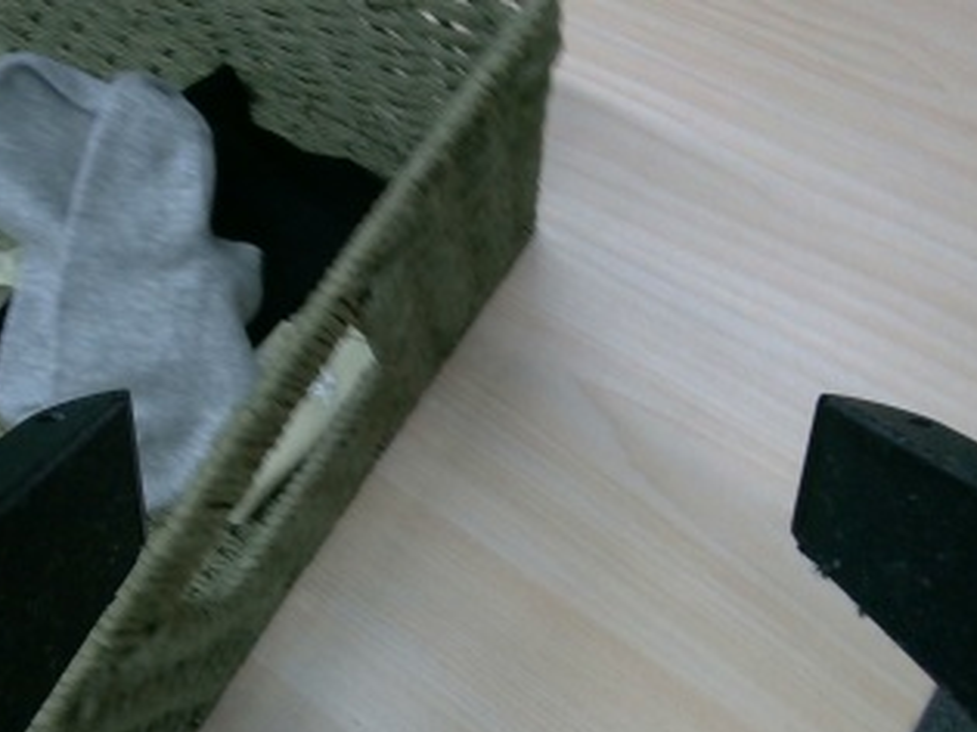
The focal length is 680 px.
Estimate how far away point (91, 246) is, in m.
0.21
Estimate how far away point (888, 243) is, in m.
0.24
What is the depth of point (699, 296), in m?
0.25
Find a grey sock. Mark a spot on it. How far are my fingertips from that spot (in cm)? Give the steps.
Where the fingertips would meet: at (461, 423), depth ~ 11.2 cm
Grey sock: at (88, 147), depth ~ 21.4 cm
Ahead = object depth - fingertip depth = 21.4 - 11.2 = 10.2 cm
Right of the fingertips ~ -11.1 cm
Down from the fingertips ~ -8.1 cm
Straight-line distance = sqrt(ahead**2 + right**2 + down**2) = sqrt(10.2**2 + (-11.1)**2 + (-8.1)**2) = 17.1 cm
